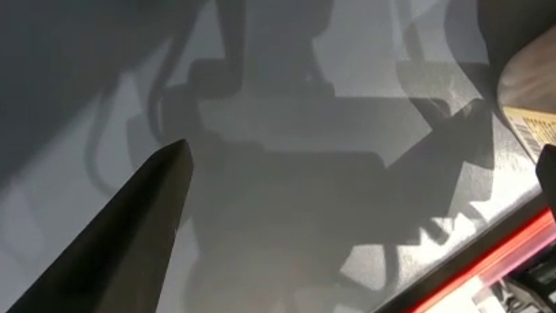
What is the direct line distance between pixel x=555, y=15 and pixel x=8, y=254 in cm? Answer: distance from pixel x=555, y=15 to pixel x=8, y=254 is roughly 23.6 cm
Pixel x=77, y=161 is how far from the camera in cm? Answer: The camera is separated from pixel x=77, y=161 by 18.6 cm.
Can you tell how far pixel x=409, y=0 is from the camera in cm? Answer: Pixel x=409, y=0 sits 15.7 cm from the camera.
